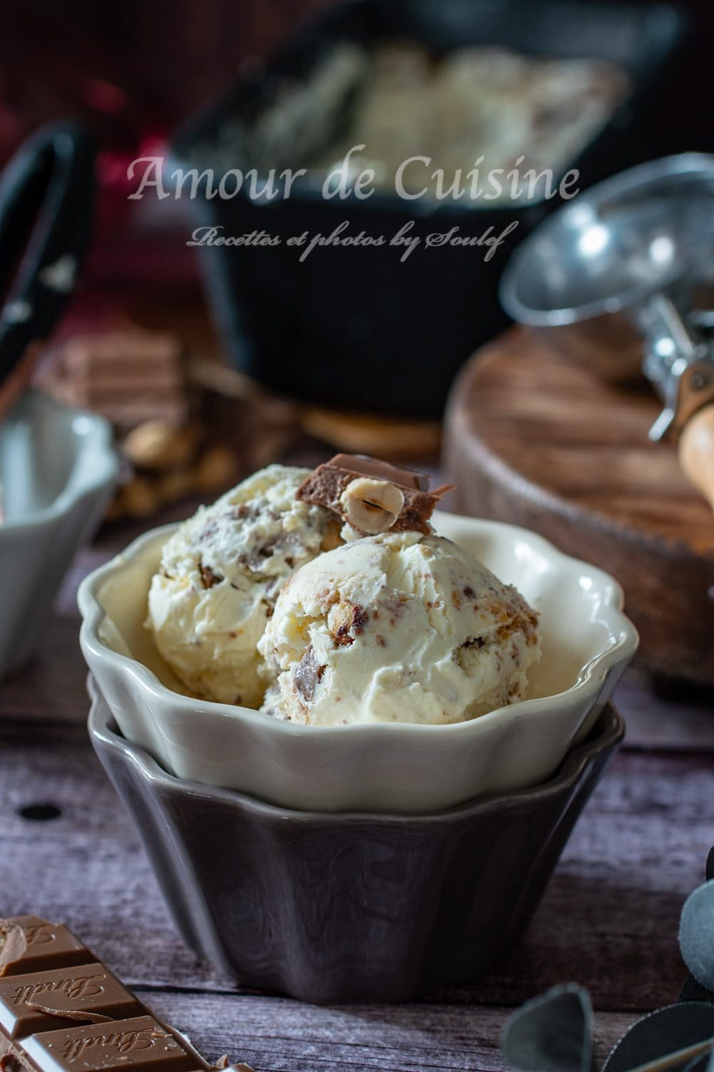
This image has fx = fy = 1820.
Q: Is the chocolate chunk garnish bigger than the white scalloped ramekin at <370, 750>, or the other way around?
A: the white scalloped ramekin
Q: wondering how long the scoop of vanilla ice cream at <397, 634> is
A: around 4.8 centimetres
Q: what is distance of the dark brown scalloped ramekin at <350, 876> to the camera
A: around 31.4 centimetres
